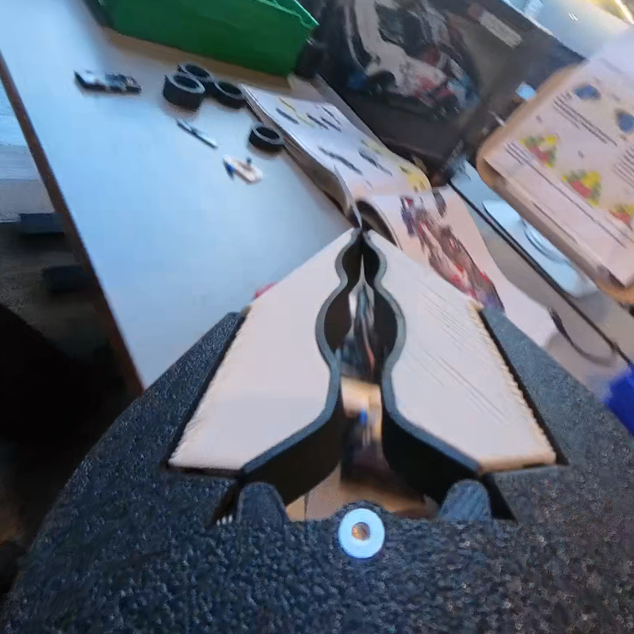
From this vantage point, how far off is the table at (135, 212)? 342 mm.
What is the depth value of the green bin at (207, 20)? 542 mm.
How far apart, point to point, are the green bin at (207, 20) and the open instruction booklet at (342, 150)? 265 mm.
